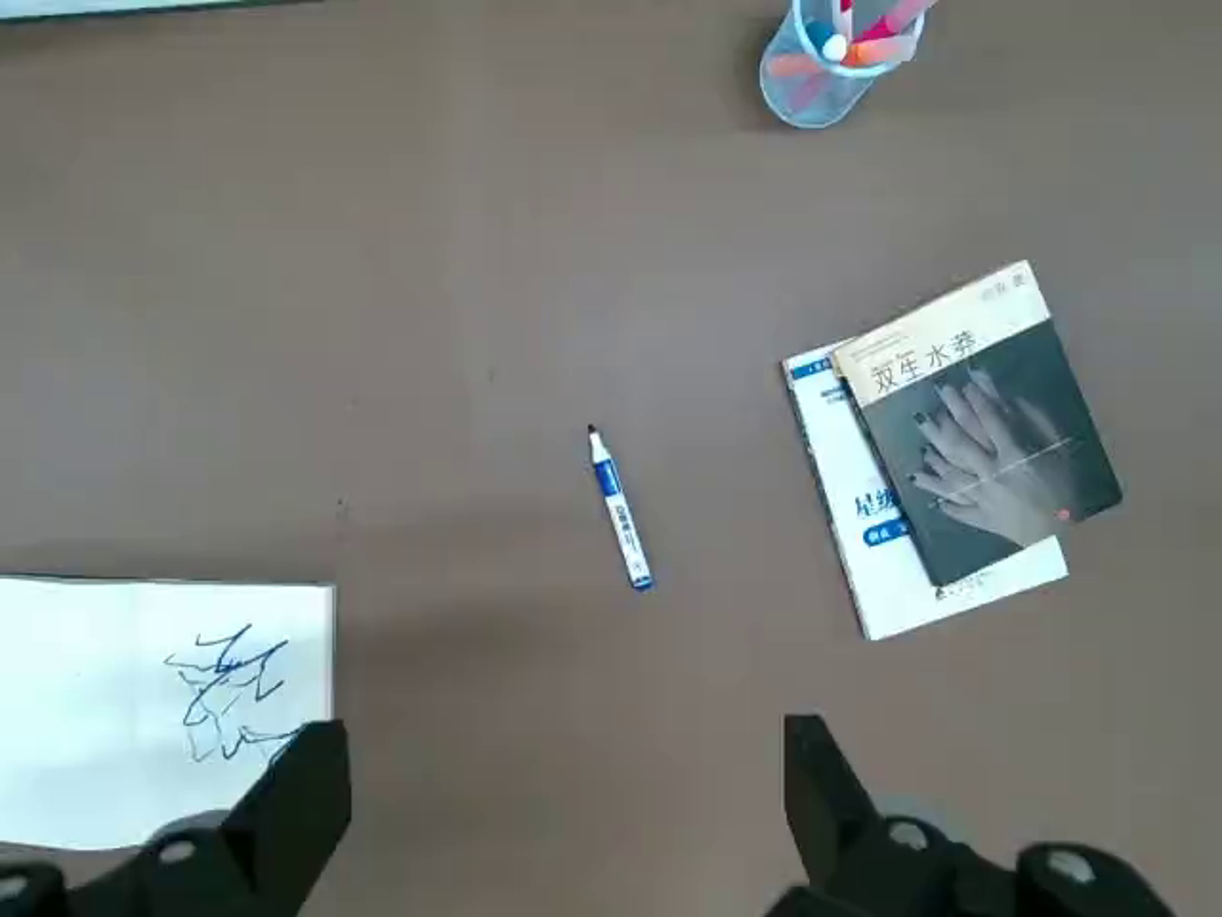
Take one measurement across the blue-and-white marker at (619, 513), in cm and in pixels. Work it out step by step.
Physical size ≈ 13.6 cm
Edges: (591, 424), (644, 588)
Size in pixels = √((644 − 591)² + (588 − 424)²) = 172 px
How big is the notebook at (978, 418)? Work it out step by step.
Physical size ≈ 20.7 cm
Edges: (928, 306), (1034, 541)
Size in pixels = √((1034 − 928)² + (541 − 306)²) = 258 px
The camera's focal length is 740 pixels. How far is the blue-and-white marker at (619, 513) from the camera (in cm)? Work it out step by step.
Distance = focal length × physical size / size in pixels = 740 × 13.6 / 172 = 58.5 cm
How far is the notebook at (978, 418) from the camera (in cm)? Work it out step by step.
Distance = focal length × physical size / size in pixels = 740 × 20.7 / 258 = 59.4 cm
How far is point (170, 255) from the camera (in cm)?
57.3
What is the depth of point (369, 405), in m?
0.584
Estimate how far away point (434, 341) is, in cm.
58.3
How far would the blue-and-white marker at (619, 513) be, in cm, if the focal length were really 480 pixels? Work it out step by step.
Distance = focal length × physical size / size in pixels = 480 × 13.6 / 172 = 38.0 cm
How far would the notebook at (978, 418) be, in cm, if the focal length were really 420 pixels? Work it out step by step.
Distance = focal length × physical size / size in pixels = 420 × 20.7 / 258 = 33.7 cm
